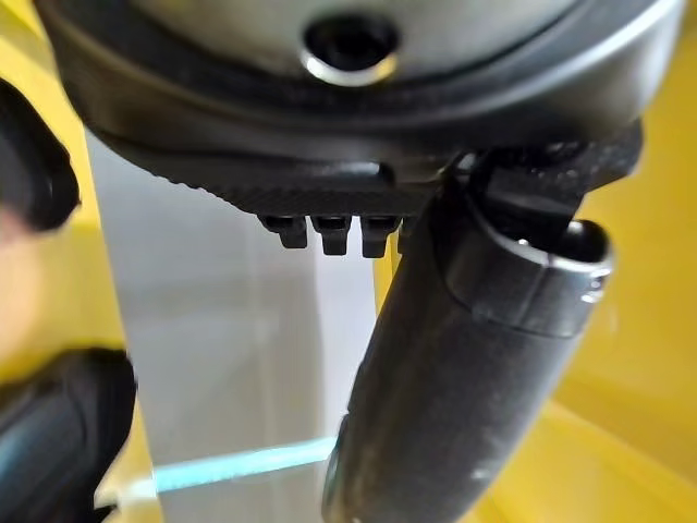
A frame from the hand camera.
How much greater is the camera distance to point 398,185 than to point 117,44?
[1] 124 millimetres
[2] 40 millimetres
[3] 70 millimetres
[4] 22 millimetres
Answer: [4]
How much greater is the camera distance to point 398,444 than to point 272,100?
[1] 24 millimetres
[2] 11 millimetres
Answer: [1]
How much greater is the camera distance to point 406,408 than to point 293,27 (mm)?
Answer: 24 millimetres.
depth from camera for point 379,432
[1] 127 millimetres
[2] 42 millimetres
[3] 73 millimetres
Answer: [3]
